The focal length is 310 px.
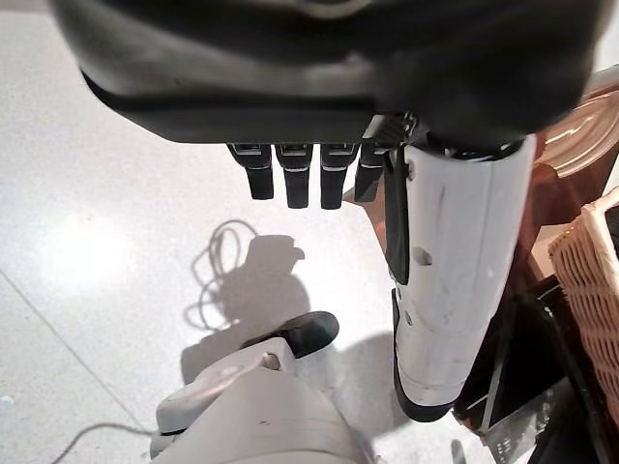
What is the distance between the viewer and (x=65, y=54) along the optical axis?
547 millimetres

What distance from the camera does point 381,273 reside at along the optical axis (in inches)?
22.14

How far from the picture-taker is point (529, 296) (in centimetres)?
30.9

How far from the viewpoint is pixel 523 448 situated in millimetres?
489
